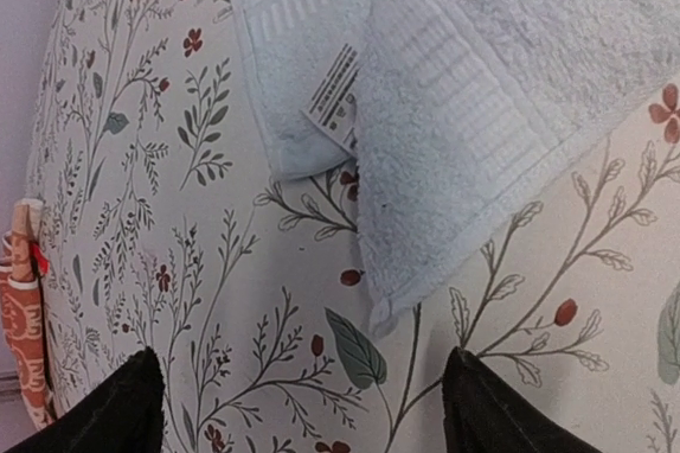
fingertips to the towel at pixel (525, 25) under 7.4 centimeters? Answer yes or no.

no

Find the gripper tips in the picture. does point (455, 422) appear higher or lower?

Lower.

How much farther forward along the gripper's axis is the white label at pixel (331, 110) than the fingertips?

Approximately 2.9 inches.

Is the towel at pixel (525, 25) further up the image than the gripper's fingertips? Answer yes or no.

Yes.

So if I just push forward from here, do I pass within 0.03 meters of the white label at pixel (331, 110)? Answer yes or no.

no

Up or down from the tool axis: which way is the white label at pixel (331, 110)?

Up.

